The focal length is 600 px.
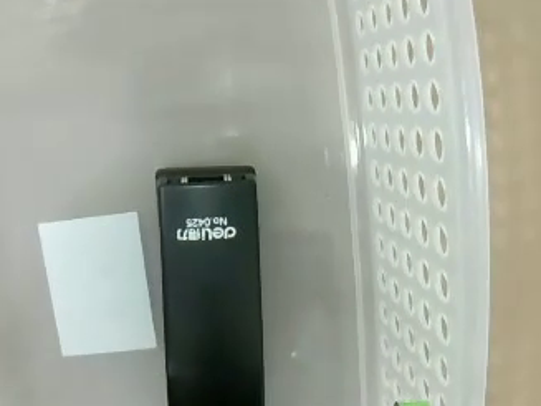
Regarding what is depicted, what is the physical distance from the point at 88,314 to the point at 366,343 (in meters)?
0.10

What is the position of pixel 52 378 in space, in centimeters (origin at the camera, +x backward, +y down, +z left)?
(-20.5, 6.5, 8.0)

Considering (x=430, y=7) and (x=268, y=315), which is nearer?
(x=430, y=7)

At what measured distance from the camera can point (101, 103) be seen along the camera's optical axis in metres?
0.19

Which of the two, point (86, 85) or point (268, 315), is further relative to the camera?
point (268, 315)

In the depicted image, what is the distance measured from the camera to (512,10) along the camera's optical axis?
20.5 centimetres

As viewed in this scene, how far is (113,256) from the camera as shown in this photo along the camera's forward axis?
7.90 inches

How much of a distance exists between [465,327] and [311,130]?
3.42 inches

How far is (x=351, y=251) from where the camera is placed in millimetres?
211

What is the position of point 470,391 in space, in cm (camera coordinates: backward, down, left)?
(-14.7, 4.8, -5.4)

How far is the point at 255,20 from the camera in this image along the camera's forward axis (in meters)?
0.19

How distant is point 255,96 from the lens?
0.20 metres

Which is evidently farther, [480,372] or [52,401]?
[52,401]

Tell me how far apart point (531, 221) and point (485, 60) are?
0.06 m

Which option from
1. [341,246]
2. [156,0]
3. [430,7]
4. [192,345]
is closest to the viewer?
[430,7]

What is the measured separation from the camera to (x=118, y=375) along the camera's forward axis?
0.21 meters

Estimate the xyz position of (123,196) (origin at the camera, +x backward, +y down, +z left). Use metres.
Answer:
(-0.198, -0.003, 0.049)

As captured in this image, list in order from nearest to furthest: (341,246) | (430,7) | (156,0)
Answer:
1. (430,7)
2. (156,0)
3. (341,246)

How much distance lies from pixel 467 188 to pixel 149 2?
0.12 m

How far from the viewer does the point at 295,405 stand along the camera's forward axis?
218 mm

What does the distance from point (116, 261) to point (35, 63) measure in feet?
0.24

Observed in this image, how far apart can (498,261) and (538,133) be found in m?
0.05

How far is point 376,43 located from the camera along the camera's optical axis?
0.574 ft
